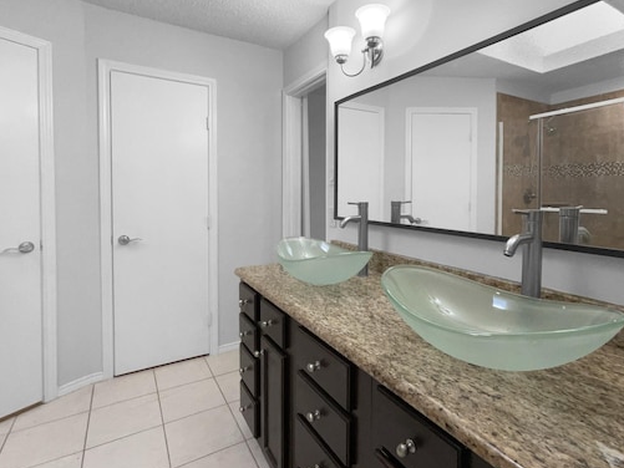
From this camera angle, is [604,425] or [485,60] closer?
[604,425]

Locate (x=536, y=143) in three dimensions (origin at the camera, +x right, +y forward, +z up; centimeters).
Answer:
(70, 102, 28)

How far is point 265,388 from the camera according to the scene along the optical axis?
1.48 meters

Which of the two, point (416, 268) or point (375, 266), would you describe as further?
point (375, 266)

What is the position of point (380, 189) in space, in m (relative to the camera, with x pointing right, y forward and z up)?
(0.35, 1.71, 0.22)

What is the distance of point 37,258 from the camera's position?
2104 millimetres

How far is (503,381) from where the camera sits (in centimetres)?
69

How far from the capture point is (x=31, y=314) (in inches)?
82.3

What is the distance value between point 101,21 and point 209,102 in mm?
792

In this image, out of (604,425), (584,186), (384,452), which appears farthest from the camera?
(584,186)

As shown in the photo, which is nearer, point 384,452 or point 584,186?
point 384,452

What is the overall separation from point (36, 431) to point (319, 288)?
182 cm

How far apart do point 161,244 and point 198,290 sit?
1.49 feet

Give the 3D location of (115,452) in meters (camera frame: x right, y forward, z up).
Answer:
(-0.98, 1.74, -1.09)

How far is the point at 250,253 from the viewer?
2.90 meters

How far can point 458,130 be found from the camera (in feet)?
4.30

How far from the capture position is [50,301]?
216 centimetres

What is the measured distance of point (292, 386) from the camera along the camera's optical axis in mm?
1250

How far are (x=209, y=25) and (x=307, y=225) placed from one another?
1.69 m

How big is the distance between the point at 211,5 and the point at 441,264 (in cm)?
216

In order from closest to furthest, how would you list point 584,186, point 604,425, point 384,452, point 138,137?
point 604,425 < point 384,452 < point 584,186 < point 138,137

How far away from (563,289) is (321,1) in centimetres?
207

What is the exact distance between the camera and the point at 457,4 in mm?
1291
